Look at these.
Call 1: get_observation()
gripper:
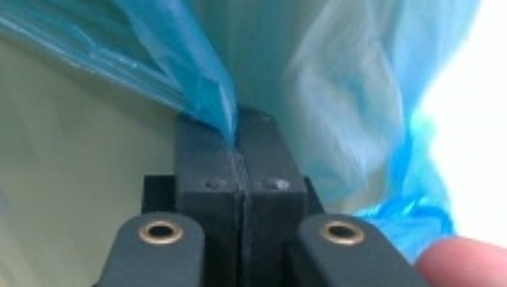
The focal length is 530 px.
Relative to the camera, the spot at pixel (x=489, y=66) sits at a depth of 31.2 cm.
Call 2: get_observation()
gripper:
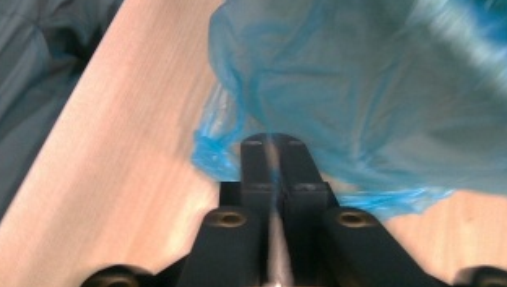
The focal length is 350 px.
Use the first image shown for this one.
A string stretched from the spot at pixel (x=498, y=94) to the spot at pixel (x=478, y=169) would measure 6.4 cm.
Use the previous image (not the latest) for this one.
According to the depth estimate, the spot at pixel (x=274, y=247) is 8.5 cm from the camera.
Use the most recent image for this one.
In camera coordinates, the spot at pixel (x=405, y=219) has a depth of 30.8 cm.
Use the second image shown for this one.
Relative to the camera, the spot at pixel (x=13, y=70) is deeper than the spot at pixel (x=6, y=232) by 9.0 cm.
